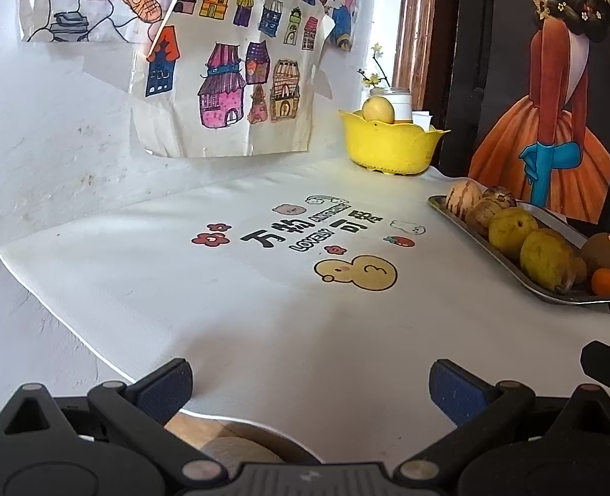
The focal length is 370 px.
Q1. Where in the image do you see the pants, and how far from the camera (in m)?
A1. not in view

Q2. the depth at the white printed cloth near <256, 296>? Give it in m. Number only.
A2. 0.233

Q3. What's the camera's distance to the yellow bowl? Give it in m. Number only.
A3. 0.626

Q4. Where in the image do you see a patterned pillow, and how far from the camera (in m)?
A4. no patterned pillow in this image

